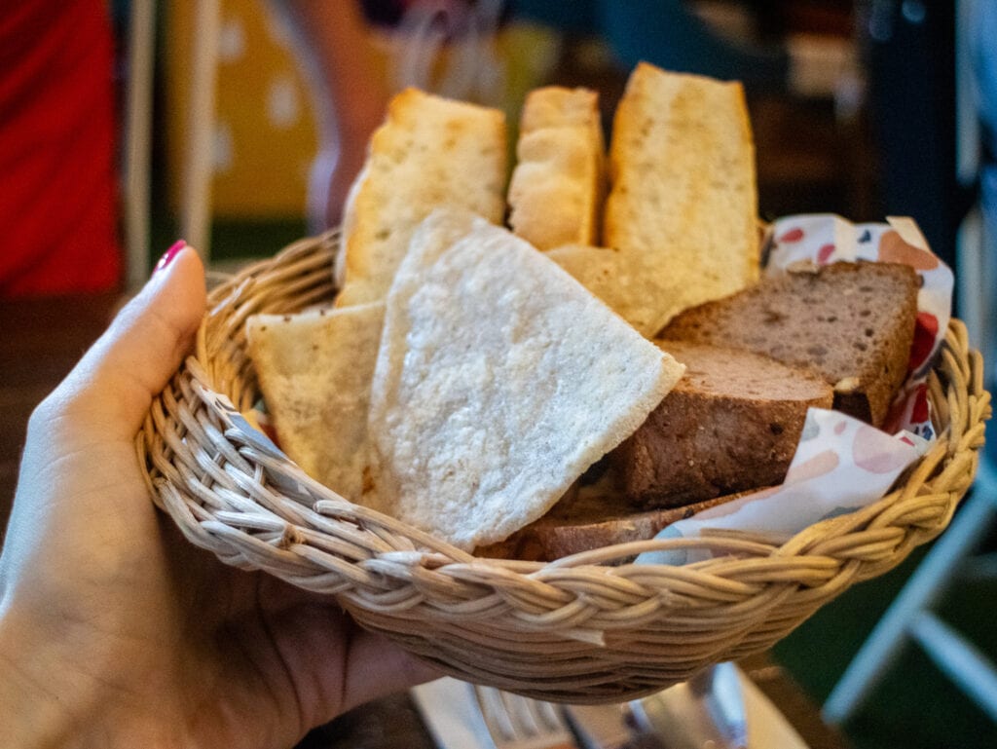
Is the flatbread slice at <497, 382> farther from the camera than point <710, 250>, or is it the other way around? point <710, 250>
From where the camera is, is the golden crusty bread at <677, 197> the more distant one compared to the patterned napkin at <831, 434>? Yes.
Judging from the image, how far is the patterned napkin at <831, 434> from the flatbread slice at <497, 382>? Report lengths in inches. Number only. 3.8
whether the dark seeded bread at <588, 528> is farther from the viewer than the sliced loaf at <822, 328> No.
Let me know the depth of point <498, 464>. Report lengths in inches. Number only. 14.0
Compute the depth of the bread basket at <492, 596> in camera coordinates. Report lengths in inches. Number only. 11.5
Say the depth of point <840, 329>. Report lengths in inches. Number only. 15.9
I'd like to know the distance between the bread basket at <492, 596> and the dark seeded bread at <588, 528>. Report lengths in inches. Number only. 2.1
